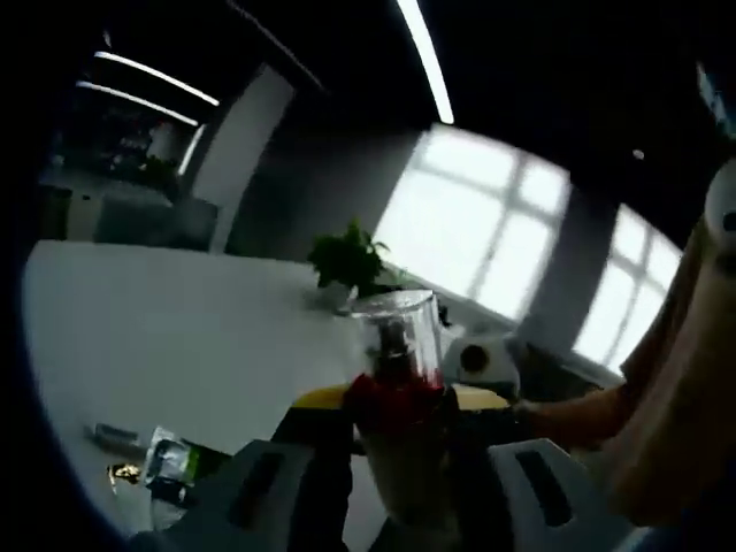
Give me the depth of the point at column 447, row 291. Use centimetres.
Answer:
233
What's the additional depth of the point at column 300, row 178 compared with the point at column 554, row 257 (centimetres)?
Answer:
78
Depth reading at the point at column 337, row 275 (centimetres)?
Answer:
98
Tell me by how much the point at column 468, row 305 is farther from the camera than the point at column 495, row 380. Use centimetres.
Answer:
206
